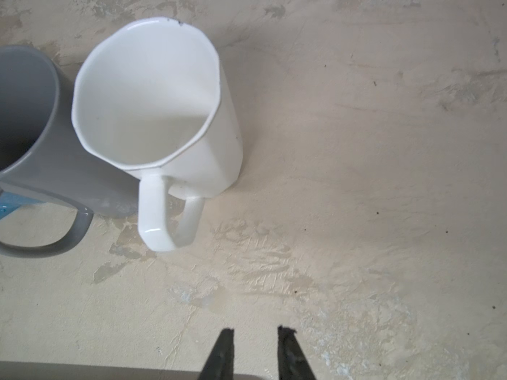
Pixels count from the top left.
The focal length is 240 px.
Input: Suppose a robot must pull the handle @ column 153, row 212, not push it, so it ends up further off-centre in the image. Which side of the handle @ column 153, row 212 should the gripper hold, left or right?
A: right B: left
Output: B
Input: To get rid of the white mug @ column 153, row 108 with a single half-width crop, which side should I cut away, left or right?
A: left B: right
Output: A
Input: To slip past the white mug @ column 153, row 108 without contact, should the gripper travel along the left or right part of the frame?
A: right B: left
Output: A
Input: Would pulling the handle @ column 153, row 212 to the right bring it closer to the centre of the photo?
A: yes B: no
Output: A
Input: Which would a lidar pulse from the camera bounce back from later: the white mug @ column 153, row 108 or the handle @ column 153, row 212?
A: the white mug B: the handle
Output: A
